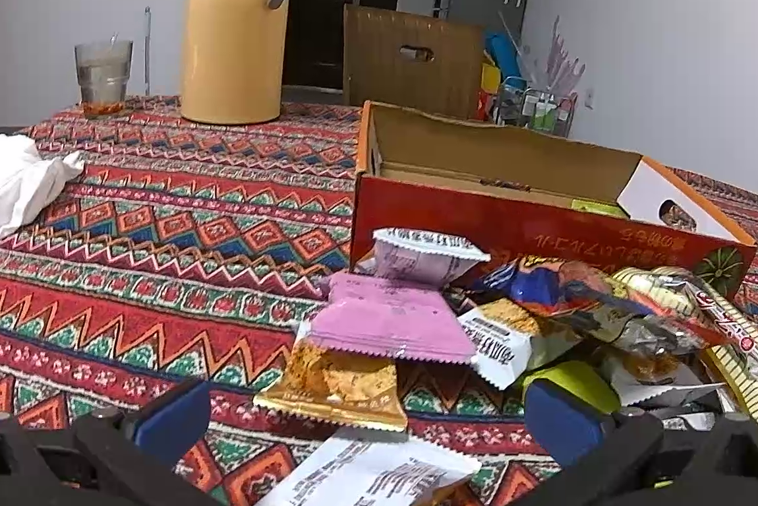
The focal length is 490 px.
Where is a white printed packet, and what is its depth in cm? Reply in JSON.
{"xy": [370, 475], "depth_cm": 17.0}
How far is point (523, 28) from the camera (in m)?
2.71
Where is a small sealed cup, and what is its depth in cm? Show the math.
Location: (423, 253)
Edge pixels: (372, 248), (471, 267)
Apparent size = sqrt((471 - 372)^2 + (267 - 248)^2) = 101 px
True size ≈ 5.3 cm
Distance = focal length * true size / apparent size = 490 * 5.3 / 101 = 25.7 cm
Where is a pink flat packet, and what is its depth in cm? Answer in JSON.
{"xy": [390, 316], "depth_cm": 22.4}
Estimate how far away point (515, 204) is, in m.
0.29
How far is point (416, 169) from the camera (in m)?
0.51
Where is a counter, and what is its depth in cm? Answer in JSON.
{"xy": [126, 283], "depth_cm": 27.6}
